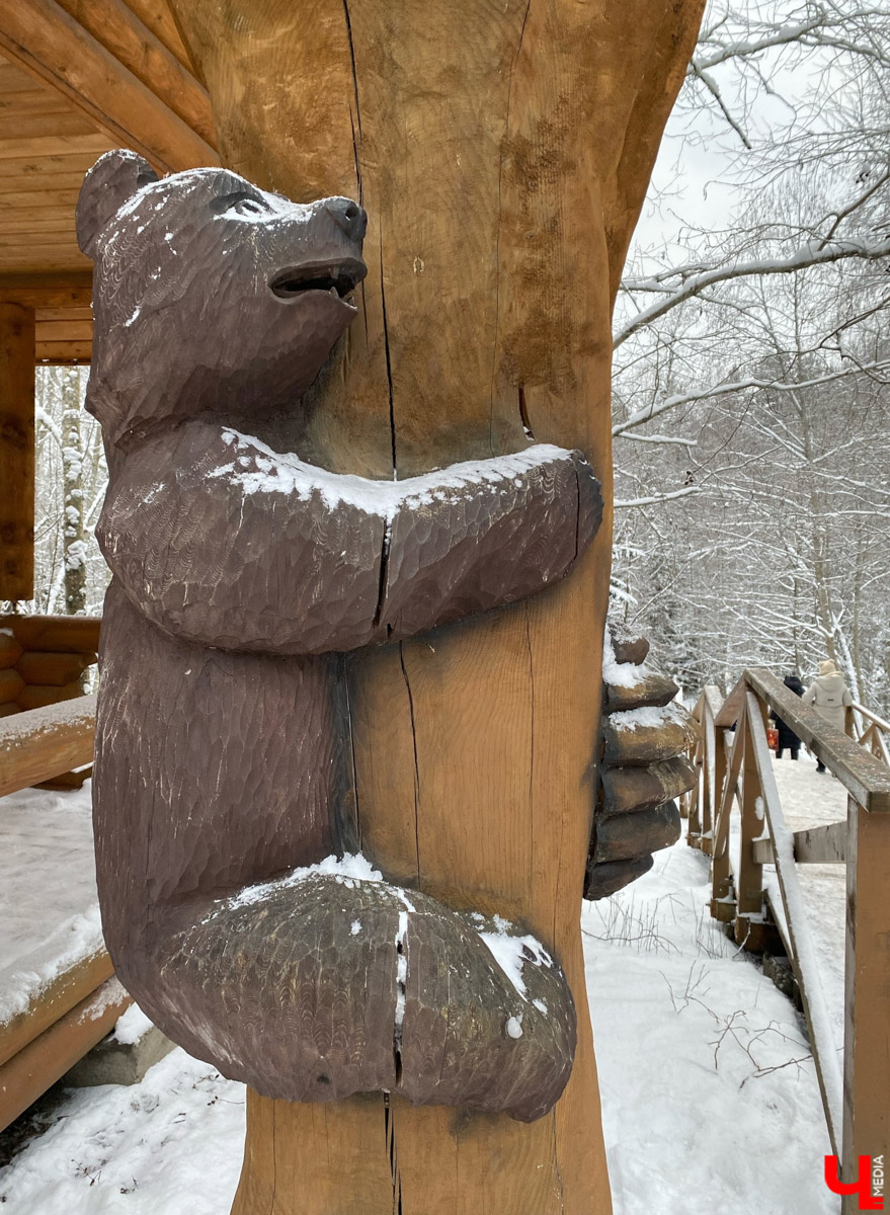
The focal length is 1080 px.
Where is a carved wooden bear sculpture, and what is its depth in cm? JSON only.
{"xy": [273, 662], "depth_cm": 119.8}
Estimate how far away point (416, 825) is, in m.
1.264
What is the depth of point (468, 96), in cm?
123.3
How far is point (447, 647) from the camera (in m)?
1.251
